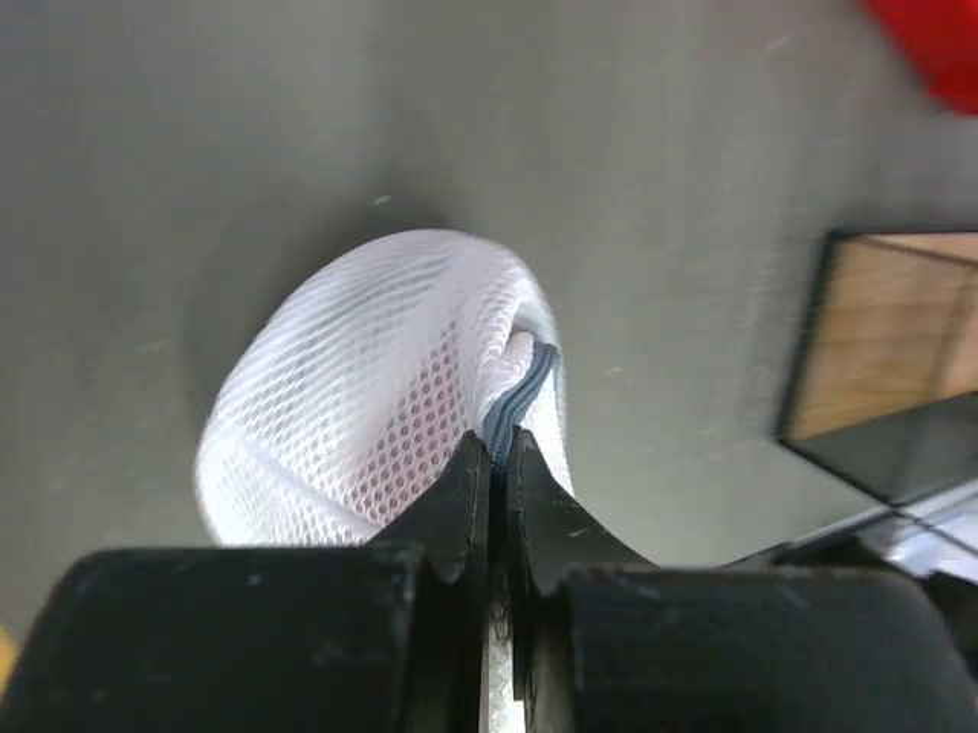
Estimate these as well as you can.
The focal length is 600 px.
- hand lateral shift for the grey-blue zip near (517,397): right: 4 millimetres
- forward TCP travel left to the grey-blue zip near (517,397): 6 millimetres
